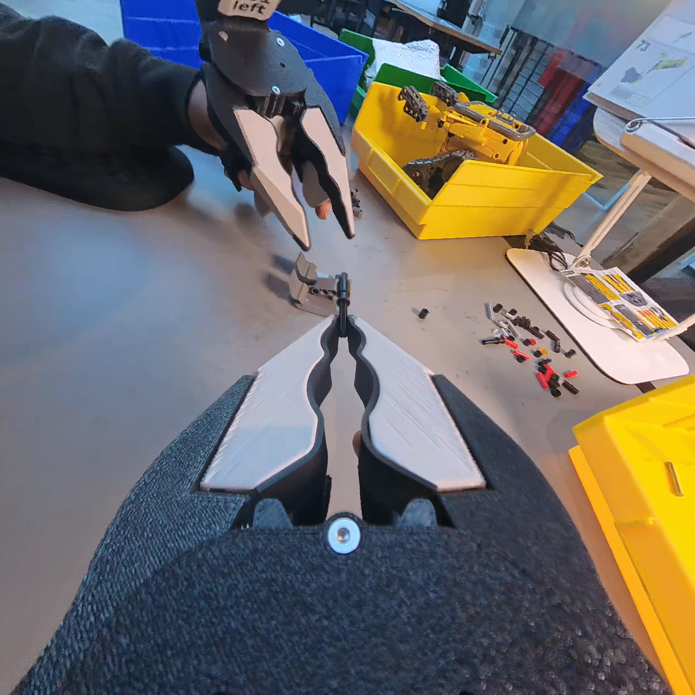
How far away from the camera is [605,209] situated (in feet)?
10.495

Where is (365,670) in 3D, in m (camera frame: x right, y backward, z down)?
(0.002, -0.038, 0.042)

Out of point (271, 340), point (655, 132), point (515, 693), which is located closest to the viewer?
point (515, 693)

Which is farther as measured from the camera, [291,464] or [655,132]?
[655,132]

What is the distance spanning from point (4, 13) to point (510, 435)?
52.4 cm

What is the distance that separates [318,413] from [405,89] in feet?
1.502

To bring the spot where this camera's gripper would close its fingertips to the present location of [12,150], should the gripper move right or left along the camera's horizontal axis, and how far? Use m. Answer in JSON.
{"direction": "left", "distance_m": 0.293}

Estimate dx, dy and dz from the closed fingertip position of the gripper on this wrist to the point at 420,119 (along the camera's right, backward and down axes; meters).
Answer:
(0.094, -0.222, -0.279)

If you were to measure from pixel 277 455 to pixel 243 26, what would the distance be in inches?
11.53

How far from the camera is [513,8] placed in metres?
4.085

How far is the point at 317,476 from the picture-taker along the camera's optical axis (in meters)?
0.074

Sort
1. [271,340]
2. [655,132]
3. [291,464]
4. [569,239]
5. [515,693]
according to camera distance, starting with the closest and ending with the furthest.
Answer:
1. [515,693]
2. [291,464]
3. [271,340]
4. [655,132]
5. [569,239]

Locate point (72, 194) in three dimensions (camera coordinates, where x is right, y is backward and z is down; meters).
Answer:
(-0.240, -0.255, -0.134)

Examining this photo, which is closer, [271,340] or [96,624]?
[96,624]

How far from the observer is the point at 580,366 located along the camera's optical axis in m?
0.310

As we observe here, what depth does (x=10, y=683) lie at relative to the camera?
4.22 inches

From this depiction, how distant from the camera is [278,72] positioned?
216 millimetres

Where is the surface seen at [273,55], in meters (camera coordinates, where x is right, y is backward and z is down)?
(-0.055, -0.215, -0.216)

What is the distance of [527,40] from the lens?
402.2 centimetres

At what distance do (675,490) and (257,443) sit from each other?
1.131 ft

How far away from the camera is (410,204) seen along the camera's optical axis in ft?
1.153

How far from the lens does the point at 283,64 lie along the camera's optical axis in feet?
0.719

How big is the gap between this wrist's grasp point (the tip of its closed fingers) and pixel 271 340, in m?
0.095

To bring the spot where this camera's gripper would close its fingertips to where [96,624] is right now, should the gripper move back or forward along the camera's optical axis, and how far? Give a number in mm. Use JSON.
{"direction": "back", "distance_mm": 108}

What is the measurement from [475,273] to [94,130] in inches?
16.43

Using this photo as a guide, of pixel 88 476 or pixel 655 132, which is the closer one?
pixel 88 476
